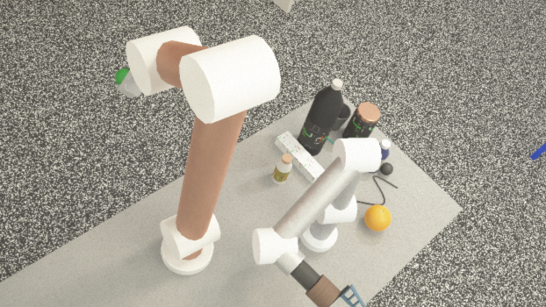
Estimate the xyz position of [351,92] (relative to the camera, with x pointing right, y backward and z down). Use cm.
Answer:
(43.9, -273.3, -34.1)

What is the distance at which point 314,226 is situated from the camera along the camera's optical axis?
1372mm

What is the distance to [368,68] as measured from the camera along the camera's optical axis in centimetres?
287.1

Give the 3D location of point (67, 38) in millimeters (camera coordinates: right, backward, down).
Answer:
(-1052, -2527, -590)

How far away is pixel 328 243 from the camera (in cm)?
140.1

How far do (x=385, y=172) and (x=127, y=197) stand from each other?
111.5 cm

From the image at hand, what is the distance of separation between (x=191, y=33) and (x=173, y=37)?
36 millimetres

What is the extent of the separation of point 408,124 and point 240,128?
2039 mm

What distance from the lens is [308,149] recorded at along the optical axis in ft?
5.173

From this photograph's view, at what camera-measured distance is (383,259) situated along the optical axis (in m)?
1.448

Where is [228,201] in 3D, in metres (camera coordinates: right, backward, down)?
(-0.130, -1.451, 0.141)

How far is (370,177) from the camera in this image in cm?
160.8

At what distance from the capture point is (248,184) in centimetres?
149.7

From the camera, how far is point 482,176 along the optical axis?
2.584 meters

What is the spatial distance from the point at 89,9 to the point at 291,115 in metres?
1.585

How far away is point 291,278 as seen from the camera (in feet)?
4.451

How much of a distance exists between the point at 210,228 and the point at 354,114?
2.093 ft

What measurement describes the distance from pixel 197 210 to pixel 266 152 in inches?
22.36
